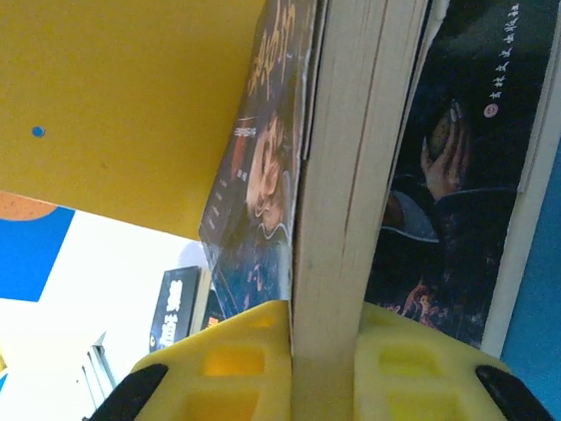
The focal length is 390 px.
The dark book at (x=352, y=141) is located 2.0 in from the end effector's fingertips.
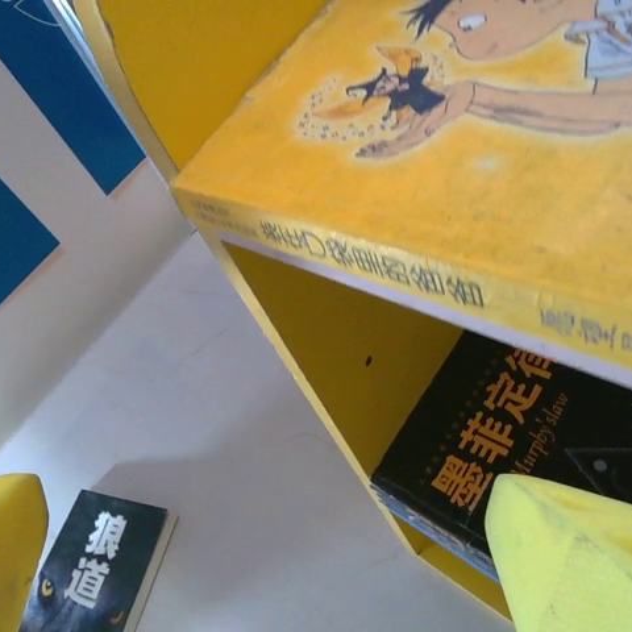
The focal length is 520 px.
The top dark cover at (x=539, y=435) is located 10.1 in from the end effector's fingertips.
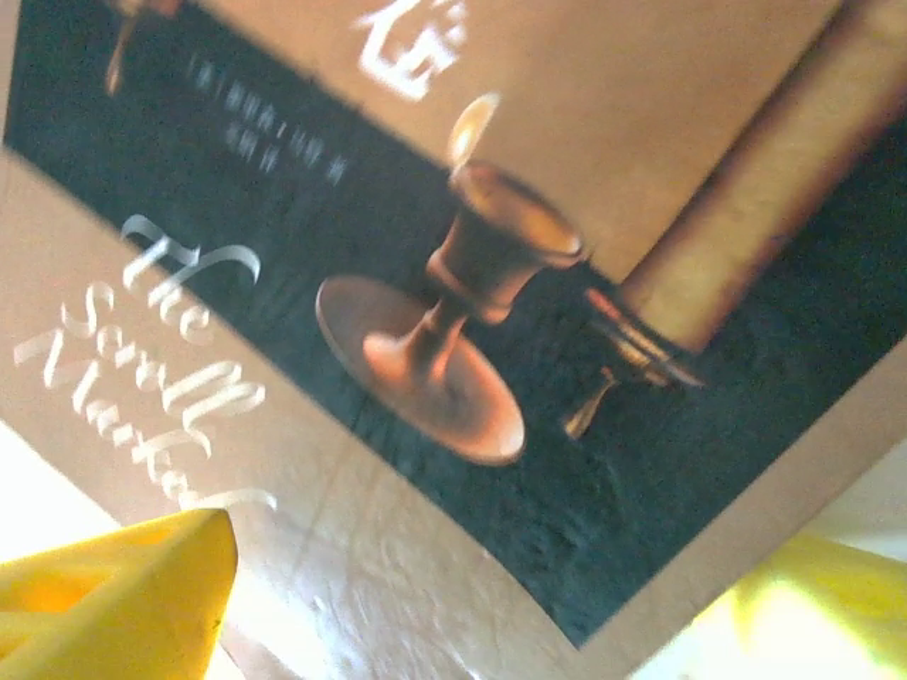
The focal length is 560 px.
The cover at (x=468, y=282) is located 1.7 in from the end effector's fingertips.
